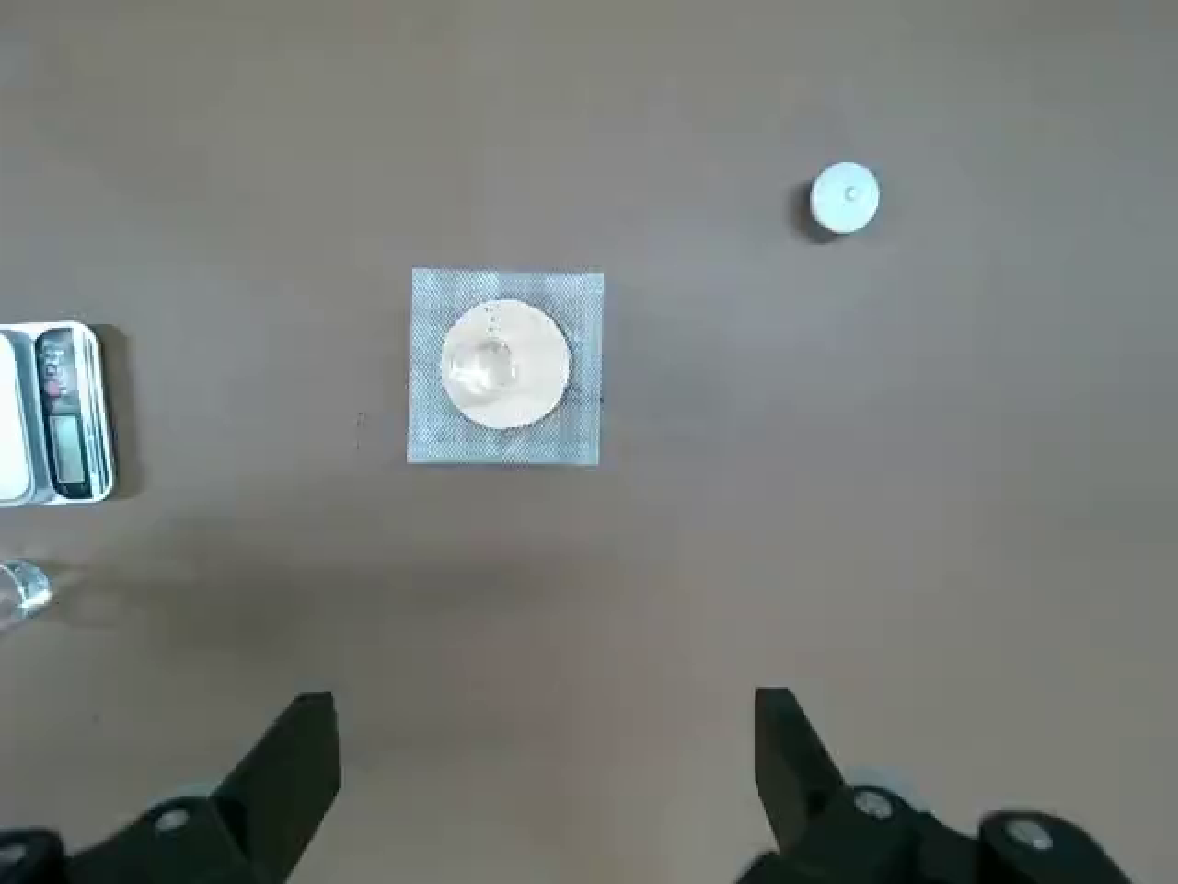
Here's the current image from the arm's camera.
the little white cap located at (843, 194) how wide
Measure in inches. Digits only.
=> 2.0
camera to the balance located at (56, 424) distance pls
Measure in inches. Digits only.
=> 22.7
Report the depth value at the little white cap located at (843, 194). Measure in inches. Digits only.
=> 21.2
